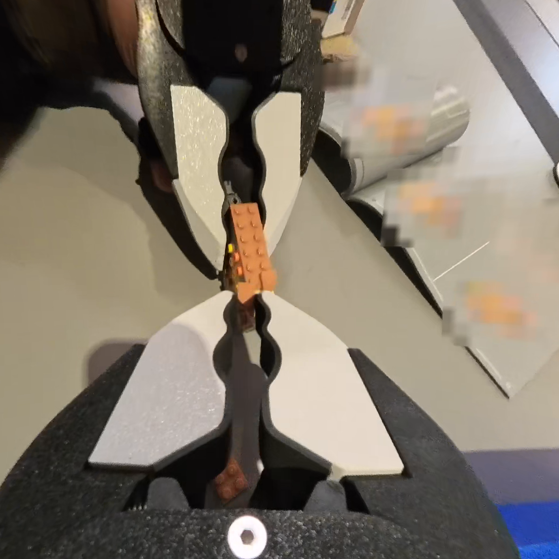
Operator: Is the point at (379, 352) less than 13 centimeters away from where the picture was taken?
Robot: no
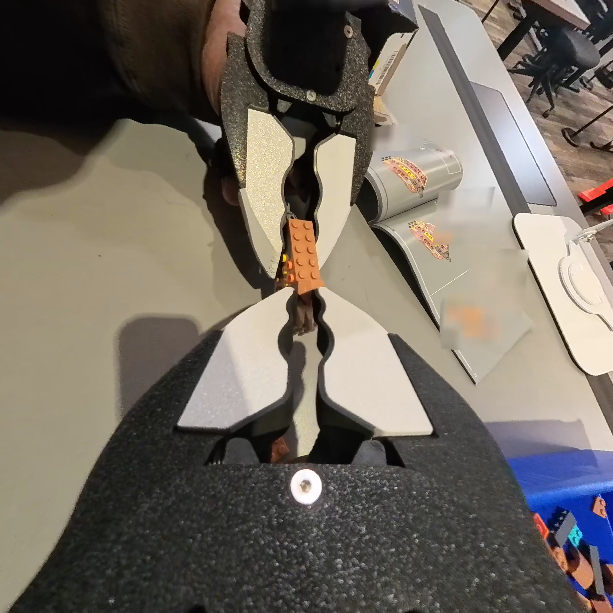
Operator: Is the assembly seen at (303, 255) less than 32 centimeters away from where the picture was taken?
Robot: yes
